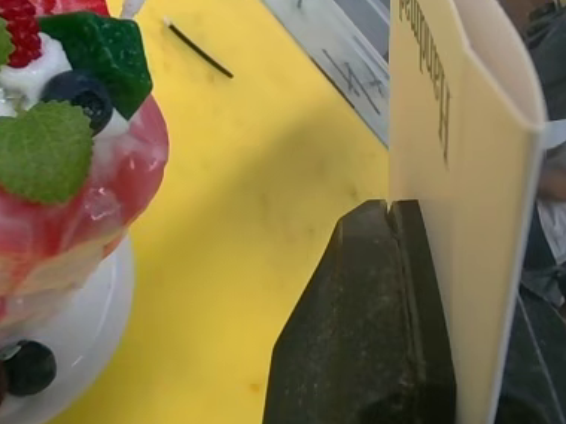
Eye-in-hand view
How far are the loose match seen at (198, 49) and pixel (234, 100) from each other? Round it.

3 cm

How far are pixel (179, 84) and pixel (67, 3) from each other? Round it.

16 cm

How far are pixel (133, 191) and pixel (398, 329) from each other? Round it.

10 cm

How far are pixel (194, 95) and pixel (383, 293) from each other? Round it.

26 cm

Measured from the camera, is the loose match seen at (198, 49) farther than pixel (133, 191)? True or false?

true

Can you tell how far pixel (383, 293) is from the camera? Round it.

6 cm

